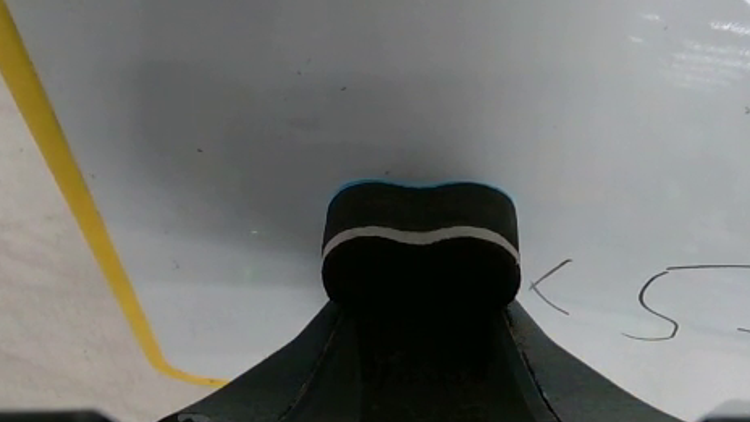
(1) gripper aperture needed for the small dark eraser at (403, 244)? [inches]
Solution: About 0.9in across.
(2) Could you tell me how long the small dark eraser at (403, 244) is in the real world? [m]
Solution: 0.039m, roughly.
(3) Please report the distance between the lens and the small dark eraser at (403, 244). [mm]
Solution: Close to 123mm.
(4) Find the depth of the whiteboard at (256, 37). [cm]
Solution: The camera is 11.3cm from the whiteboard at (256, 37).
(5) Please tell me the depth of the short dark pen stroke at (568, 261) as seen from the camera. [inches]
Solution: I'd estimate 6.2in.
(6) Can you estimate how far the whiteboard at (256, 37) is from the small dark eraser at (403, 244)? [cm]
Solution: I get 4.6cm.
